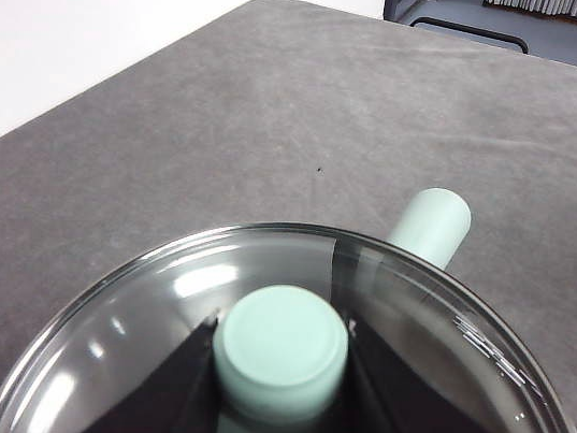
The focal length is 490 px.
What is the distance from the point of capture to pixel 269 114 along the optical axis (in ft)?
1.721

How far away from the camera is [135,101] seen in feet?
1.744

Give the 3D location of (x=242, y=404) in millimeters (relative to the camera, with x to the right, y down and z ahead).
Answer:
(-10, 39, 102)

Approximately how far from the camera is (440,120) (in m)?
0.527

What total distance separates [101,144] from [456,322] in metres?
0.396

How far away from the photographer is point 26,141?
470 millimetres

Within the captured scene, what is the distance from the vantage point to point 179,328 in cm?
17.5

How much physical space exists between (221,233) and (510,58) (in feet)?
1.964

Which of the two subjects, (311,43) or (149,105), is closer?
(149,105)

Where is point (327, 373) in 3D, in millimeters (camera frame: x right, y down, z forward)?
(8, 33, 102)

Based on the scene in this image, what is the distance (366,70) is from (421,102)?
0.093 meters

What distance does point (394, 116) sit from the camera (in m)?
0.531

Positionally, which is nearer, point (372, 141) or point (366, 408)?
point (366, 408)

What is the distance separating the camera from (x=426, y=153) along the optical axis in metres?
0.483

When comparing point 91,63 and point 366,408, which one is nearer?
point 366,408

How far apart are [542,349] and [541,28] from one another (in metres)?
2.961

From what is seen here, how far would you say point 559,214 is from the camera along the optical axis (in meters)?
0.424

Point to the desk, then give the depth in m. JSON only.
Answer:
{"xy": [253, 115], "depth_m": 0.521}
